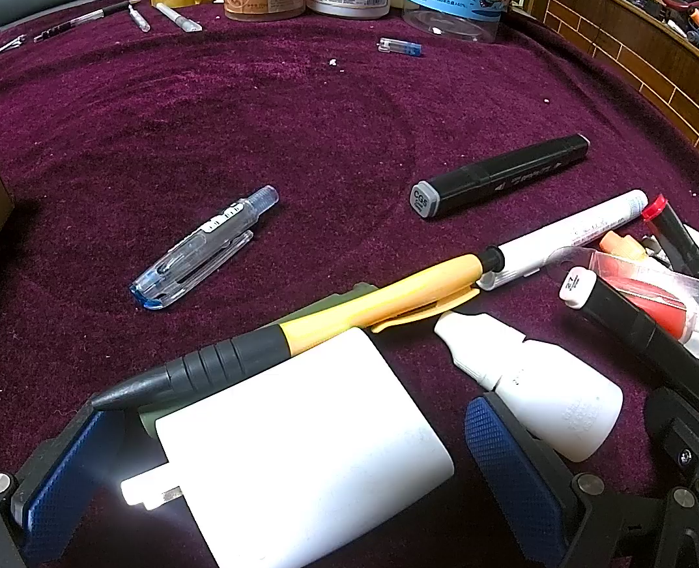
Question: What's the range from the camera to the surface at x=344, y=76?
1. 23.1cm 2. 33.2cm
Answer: 1.

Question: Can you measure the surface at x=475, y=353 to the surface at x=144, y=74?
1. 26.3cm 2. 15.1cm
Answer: 1.

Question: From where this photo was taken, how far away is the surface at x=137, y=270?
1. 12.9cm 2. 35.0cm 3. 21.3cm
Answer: 1.

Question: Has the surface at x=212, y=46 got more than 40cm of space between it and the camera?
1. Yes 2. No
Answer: 2.

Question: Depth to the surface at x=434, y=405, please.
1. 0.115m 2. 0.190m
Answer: 1.

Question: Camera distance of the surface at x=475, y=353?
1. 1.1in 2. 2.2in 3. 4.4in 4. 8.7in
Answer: 3.

